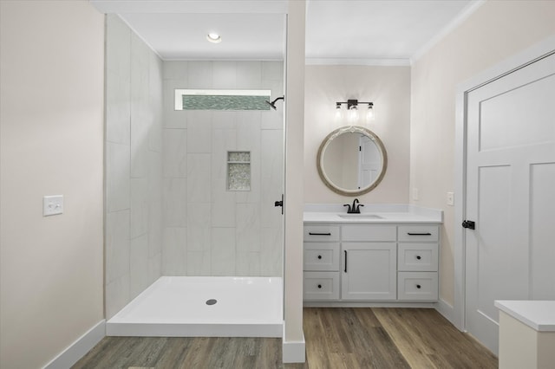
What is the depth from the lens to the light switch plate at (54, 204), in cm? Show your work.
Opposite edges: (53, 195), (53, 215)
True span across the view ≈ 11.8 cm
Span in pixels = 215 - 195 = 20 px
Focal length ≈ 320 px
Depth = focal length × true span / span in pixels = 320 × 11.8 / 20 = 188.8 cm
